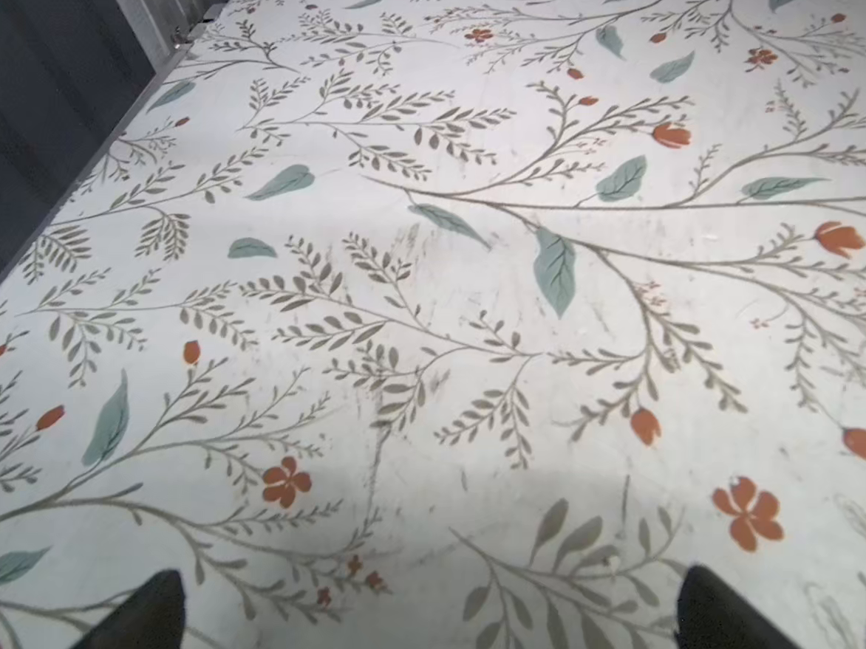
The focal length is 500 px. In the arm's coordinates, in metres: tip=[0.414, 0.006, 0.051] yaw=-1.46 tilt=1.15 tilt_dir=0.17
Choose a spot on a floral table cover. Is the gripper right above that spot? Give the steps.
Floral table cover: at (539, 284)
Spot straight below the gripper: (444, 636)
Offset right in the image ≈ 0.037 m
Offset up in the image ≈ 0.100 m
Image right, in the arm's axes = (cos(yaw), sin(yaw)) = (cos(-1.46), sin(-1.46)) = (0.111, -0.994)
Image up, in the arm's axes = (-sin(yaw), cos(yaw)) = (0.994, 0.111)
Move = offset right * image right + offset up * image up = 0.037 * (0.111, -0.994) + 0.100 * (0.994, 0.111) = (0.104, -0.026) m
Target = tip + move = (0.414, 0.006) + (0.104, -0.026) = (0.518, -0.020) m
Length of the move = sqrt(0.104^2 + (-0.026)^2) = 0.107 m
Lined up (within 0.02 m)? 0.107 >= 0.02, so no
